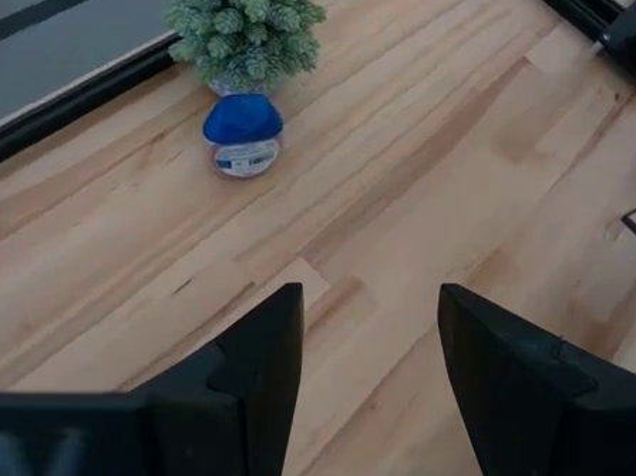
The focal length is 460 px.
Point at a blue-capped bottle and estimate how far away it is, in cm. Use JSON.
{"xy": [242, 124], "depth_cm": 39.1}
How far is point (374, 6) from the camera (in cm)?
59.7
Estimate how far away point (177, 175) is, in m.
0.455
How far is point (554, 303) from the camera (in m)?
0.481
